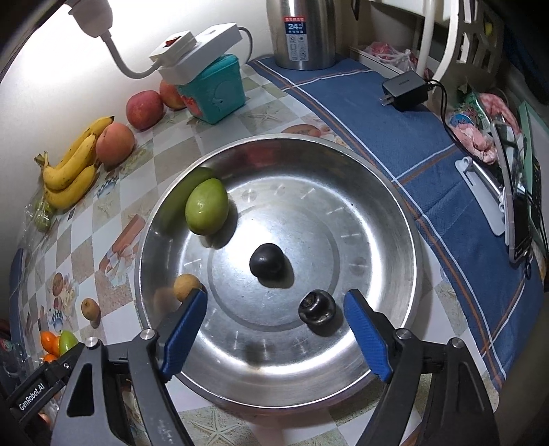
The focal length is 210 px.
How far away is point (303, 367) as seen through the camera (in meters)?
0.14

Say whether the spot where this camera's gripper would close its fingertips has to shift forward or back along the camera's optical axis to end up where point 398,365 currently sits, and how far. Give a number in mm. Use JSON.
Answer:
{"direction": "back", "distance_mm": 79}

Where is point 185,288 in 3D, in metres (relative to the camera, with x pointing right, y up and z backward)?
(-0.070, -0.042, -0.154)

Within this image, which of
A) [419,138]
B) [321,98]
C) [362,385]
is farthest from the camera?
[321,98]

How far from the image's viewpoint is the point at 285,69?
12.05 inches

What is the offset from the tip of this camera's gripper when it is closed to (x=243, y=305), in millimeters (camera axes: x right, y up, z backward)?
(-25, -20, -35)

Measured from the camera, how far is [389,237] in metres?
0.15

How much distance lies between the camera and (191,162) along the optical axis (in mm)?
231

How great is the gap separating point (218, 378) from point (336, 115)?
31.1 centimetres

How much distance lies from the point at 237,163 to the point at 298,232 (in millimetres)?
90

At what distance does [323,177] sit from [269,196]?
0.176 feet

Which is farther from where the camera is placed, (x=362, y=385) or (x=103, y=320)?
(x=103, y=320)

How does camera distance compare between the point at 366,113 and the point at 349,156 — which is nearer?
the point at 349,156

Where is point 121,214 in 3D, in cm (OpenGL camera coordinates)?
(-19.6, 2.8, -22.0)

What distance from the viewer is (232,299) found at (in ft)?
0.55

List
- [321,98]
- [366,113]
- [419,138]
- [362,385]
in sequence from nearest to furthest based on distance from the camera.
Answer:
[362,385] → [419,138] → [366,113] → [321,98]

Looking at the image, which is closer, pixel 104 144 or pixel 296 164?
pixel 296 164

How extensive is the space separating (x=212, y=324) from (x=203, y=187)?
0.385 ft

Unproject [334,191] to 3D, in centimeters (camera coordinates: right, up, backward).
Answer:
(5.6, 4.1, -18.6)

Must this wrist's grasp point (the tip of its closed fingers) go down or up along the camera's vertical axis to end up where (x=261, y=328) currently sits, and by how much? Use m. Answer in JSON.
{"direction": "down", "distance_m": 0.037}

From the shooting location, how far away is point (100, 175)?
27.1cm

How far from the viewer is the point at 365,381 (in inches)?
3.97

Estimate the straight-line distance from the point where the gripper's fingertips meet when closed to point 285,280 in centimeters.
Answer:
3.9

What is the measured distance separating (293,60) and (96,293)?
481 millimetres

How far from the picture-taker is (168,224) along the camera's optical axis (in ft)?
0.59

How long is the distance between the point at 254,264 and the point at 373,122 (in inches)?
9.13

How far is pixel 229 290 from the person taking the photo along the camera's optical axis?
0.17 m
